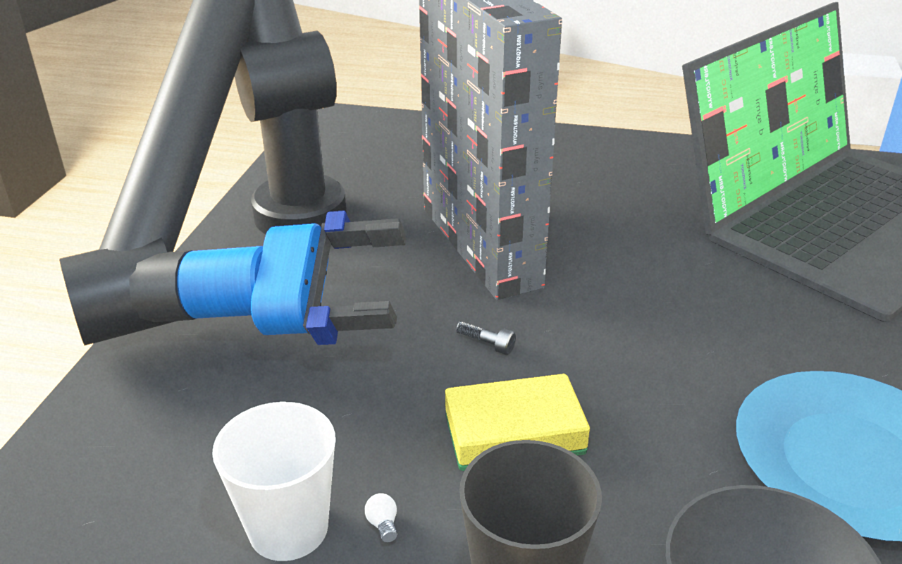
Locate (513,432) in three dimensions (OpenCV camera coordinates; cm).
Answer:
(5.0, 12.0, 70.6)

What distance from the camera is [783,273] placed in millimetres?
935

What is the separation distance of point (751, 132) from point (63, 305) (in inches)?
69.48

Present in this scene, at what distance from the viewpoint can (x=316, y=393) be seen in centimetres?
79.0

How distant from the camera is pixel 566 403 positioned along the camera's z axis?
73.3 centimetres

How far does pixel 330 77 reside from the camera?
92.0cm

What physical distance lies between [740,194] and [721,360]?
266 mm

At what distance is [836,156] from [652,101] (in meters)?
2.118

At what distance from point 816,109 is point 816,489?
0.571 m

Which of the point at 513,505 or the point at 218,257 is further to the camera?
the point at 218,257

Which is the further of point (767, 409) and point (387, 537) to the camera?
point (767, 409)

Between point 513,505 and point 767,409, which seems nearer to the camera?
point 513,505

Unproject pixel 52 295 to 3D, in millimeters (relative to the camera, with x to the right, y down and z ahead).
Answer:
(-999, 34, 2217)

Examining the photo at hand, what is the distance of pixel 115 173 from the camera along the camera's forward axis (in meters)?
2.752

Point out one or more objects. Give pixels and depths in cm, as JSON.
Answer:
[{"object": "sponge", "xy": [515, 415], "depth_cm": 72.2}, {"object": "bolt", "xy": [497, 339], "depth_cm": 82.2}]

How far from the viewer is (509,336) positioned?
0.820 m

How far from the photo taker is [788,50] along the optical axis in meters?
1.035

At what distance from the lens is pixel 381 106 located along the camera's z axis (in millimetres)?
3159
